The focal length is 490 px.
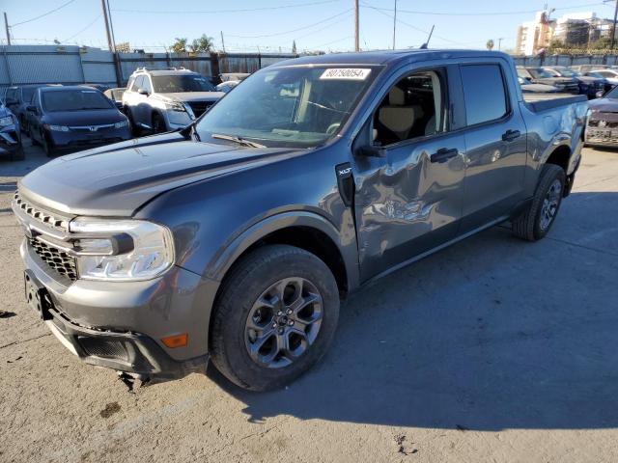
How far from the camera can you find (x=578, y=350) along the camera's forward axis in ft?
10.6

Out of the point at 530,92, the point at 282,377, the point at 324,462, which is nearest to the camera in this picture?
the point at 324,462

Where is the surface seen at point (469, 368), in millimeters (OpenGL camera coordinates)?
(990, -847, -3037)

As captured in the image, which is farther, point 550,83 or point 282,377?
point 550,83

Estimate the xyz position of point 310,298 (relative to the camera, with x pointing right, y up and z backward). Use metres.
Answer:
(0.01, -0.39, -2.88)

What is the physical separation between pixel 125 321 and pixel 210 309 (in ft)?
1.31

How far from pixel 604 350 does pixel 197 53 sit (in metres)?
29.0

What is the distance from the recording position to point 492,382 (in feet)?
9.55

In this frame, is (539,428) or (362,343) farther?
(362,343)

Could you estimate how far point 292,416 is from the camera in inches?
105

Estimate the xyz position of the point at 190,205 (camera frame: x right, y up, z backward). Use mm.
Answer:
(-558, 121, -2328)

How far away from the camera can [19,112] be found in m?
14.2

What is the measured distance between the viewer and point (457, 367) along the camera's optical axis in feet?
9.99

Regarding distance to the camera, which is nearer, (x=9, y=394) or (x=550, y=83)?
(x=9, y=394)

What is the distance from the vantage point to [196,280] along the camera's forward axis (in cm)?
232

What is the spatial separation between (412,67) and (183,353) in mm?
2429

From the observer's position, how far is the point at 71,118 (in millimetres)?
10094

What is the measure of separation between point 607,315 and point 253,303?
109 inches

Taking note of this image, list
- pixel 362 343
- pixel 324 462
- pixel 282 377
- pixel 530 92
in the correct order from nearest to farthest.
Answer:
pixel 324 462, pixel 282 377, pixel 362 343, pixel 530 92

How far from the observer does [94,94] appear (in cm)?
1129

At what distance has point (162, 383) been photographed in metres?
2.97

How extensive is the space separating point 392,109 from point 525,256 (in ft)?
7.62

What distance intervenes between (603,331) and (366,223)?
1.90 metres
